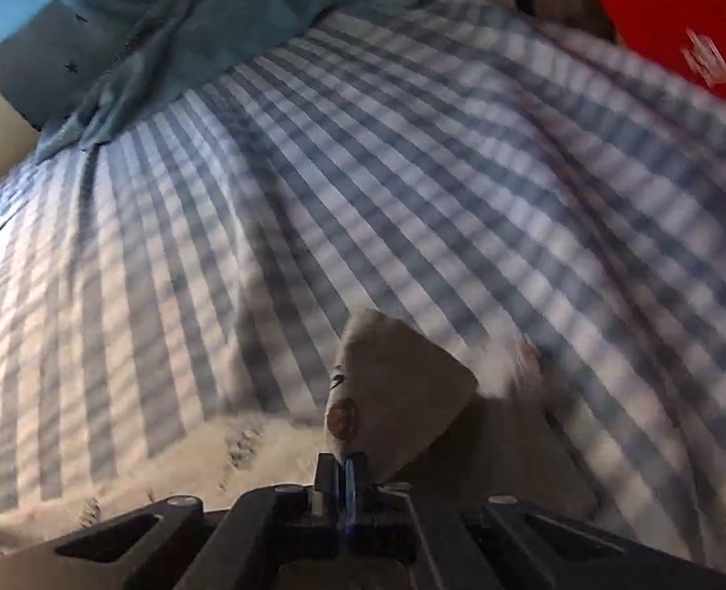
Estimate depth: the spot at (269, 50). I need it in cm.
68.0 cm
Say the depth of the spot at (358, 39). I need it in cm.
58.2 cm
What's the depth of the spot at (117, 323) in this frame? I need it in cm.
38.7 cm
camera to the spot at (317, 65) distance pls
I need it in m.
0.571 m
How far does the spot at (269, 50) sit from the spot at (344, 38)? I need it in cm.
14.5 cm
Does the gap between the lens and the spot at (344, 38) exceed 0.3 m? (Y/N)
Y
